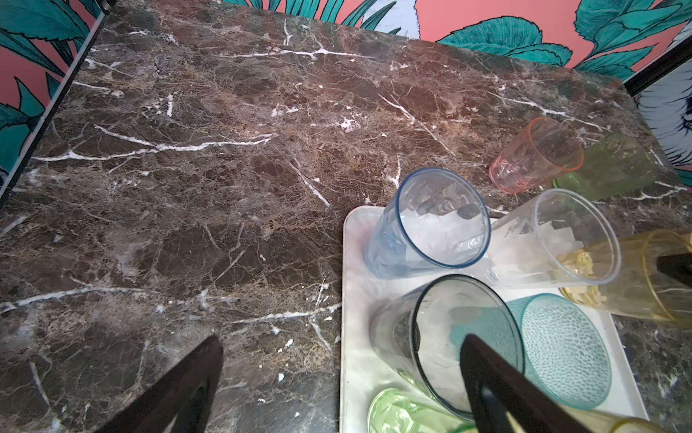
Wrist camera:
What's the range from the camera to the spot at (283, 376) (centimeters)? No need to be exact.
26
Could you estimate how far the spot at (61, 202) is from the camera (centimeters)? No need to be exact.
28
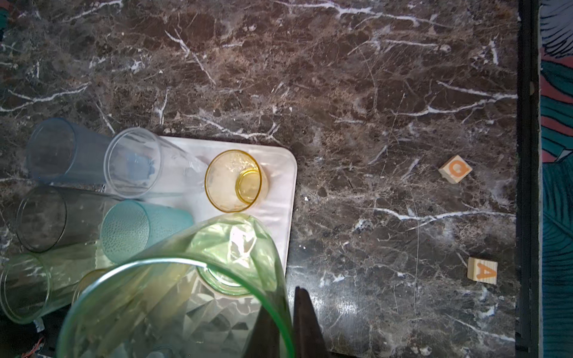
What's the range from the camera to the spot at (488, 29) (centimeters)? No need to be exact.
33
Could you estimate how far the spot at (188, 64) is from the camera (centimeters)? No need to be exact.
41
